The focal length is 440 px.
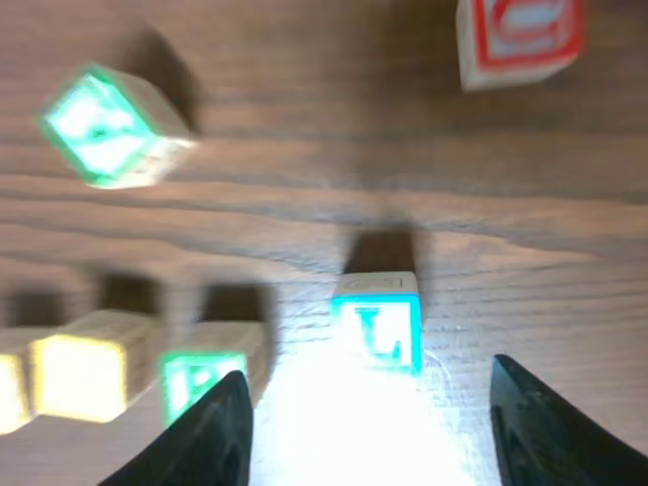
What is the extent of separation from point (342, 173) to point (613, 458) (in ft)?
0.434

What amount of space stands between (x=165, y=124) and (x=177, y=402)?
0.328ft

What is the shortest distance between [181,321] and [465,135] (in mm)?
139

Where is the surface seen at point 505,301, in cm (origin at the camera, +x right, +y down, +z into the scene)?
(7.2, 2.3, 16.8)

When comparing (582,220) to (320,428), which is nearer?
(582,220)

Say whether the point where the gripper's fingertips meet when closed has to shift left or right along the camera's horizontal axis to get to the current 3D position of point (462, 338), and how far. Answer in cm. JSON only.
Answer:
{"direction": "right", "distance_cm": 4.9}

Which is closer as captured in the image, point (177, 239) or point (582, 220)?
point (582, 220)

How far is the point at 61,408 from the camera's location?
171 millimetres

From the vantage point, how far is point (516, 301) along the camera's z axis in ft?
0.550

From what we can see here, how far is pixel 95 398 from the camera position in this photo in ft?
0.553

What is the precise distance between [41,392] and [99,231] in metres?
0.068

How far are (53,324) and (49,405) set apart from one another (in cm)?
4.2

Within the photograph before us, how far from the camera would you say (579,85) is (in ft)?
0.495

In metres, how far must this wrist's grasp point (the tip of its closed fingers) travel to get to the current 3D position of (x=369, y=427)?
0.103

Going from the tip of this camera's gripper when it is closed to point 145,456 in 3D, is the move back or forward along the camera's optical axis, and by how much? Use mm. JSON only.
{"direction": "back", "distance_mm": 29}

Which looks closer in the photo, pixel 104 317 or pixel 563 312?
pixel 563 312

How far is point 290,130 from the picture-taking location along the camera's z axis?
0.170 metres

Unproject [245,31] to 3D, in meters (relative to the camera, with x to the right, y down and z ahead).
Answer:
(-0.029, -0.080, 0.167)

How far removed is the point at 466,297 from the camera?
171 mm

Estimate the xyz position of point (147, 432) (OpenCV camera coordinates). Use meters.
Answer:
(-0.079, 0.086, 0.204)

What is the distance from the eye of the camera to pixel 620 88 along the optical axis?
0.488 ft

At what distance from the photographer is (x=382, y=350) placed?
0.148 meters

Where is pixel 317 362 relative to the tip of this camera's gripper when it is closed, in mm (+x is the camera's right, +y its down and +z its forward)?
(-9, 16, 90)

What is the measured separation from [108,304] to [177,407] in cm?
6.1

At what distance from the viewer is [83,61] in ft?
0.588
